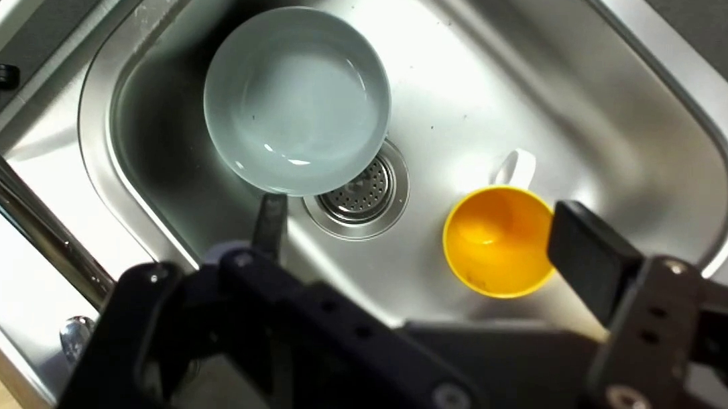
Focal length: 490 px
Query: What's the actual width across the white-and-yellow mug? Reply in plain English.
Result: The real-world width of the white-and-yellow mug is close to 9.5 centimeters.
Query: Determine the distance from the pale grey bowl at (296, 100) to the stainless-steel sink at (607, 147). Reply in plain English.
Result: Straight-line distance, the pale grey bowl to the stainless-steel sink: 30.7 centimeters.
